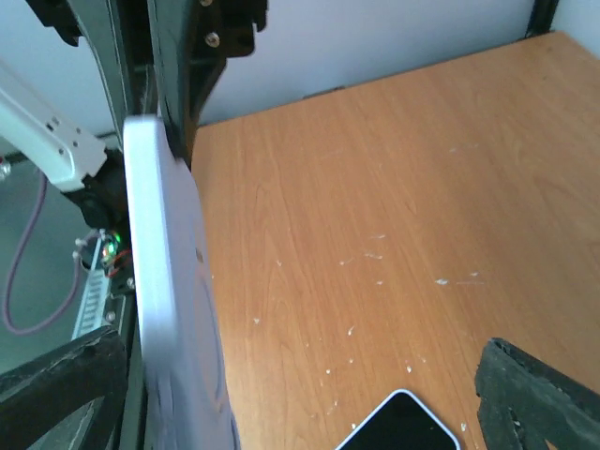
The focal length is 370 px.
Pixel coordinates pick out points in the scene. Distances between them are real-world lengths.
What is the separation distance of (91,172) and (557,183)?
1.916 ft

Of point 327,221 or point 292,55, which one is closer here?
point 327,221

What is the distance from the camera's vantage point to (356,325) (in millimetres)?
418

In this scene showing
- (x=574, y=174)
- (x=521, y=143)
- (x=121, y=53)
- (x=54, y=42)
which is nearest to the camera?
(x=121, y=53)

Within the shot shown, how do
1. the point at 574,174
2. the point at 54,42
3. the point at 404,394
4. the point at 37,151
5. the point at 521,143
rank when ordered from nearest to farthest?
1. the point at 404,394
2. the point at 37,151
3. the point at 574,174
4. the point at 521,143
5. the point at 54,42

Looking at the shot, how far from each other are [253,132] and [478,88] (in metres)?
0.393

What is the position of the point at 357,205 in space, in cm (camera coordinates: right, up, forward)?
(8.2, 2.5, 51.9)

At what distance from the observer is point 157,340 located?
0.321 feet

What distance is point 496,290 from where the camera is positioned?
0.407m

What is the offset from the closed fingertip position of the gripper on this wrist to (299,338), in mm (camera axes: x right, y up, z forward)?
(-2, -101, 327)

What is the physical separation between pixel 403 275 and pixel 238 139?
389 mm

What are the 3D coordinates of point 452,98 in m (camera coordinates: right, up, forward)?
(0.255, 0.208, 0.609)

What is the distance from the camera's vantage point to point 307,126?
2.118ft

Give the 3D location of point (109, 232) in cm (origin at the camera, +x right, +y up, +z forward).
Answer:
(-27.6, -1.3, 52.8)

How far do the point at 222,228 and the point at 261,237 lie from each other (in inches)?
2.62

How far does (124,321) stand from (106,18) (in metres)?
0.444

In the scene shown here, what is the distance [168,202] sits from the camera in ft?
0.360

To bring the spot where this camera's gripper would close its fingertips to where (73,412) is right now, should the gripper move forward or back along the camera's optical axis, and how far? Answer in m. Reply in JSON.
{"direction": "back", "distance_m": 0.018}

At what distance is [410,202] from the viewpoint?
0.503 m

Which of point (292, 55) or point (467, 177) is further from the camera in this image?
point (292, 55)

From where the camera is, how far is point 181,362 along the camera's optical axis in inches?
3.87

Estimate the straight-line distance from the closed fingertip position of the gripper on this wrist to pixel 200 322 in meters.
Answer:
0.044

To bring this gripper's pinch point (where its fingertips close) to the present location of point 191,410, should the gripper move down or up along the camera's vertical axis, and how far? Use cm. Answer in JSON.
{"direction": "down", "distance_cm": 1.7}

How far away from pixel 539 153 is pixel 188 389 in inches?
22.23

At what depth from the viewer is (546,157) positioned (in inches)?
19.66

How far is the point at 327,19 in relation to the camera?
0.660 m

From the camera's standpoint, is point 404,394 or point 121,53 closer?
point 121,53
